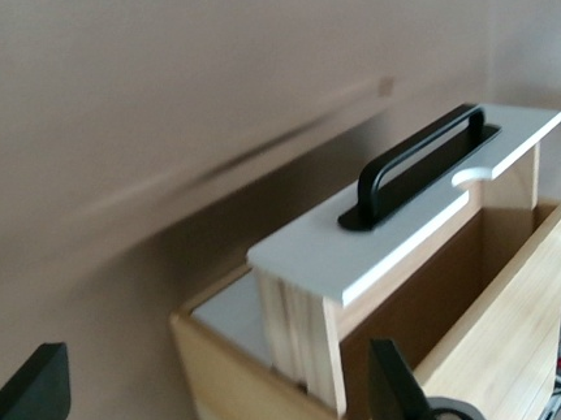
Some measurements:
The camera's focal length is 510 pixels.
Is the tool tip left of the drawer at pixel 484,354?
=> yes
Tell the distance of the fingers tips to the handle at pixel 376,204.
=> 19 cm
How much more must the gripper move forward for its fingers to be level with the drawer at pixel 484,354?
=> 22 cm
